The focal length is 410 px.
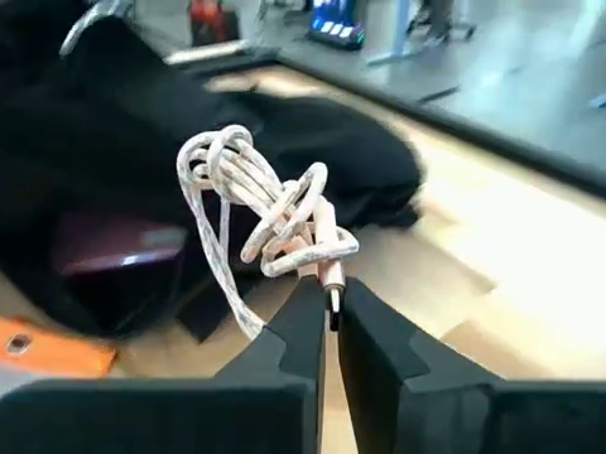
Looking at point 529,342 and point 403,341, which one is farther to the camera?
point 529,342

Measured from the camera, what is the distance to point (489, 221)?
0.373 meters

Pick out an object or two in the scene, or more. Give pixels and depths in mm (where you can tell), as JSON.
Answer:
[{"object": "coil", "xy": [326, 273], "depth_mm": 104}, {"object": "coiled white cable", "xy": [251, 201]}]

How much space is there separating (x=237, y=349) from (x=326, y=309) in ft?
0.613

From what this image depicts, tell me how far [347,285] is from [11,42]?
235mm

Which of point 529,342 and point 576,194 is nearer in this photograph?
point 529,342

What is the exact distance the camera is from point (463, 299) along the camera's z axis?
297 millimetres

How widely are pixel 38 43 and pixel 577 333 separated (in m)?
0.375

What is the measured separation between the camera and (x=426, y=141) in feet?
1.639

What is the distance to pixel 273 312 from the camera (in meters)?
0.286

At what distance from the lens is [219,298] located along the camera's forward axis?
11.51 inches

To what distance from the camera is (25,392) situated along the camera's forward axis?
33mm

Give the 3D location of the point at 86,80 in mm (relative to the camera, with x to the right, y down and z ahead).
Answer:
(-123, -84, 229)

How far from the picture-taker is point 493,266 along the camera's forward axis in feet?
1.069

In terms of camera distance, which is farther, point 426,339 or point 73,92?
point 73,92

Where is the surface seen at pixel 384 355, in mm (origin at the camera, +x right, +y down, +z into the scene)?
(13, 21, 68)

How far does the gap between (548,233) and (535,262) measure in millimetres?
47

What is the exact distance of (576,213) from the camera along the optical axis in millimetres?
385
